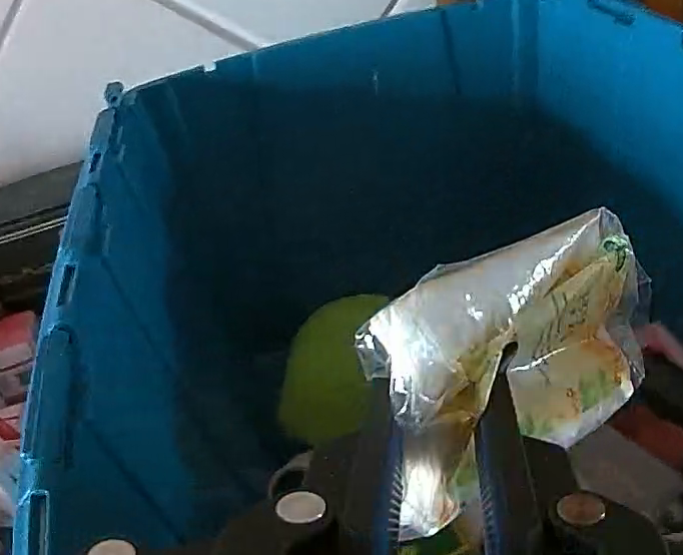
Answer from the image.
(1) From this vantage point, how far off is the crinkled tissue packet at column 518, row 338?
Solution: 0.126 m, roughly.
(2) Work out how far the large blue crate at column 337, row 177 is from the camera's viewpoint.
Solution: It's about 0.532 m away.
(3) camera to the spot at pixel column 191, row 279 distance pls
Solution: 0.438 m, roughly.
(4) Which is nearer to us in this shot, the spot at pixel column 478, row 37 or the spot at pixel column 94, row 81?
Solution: The nearer one is the spot at pixel column 478, row 37.
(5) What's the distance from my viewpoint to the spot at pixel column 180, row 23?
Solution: Estimated at 0.664 m.
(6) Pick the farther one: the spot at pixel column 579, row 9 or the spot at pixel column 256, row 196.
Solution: The spot at pixel column 256, row 196, it's more distant.
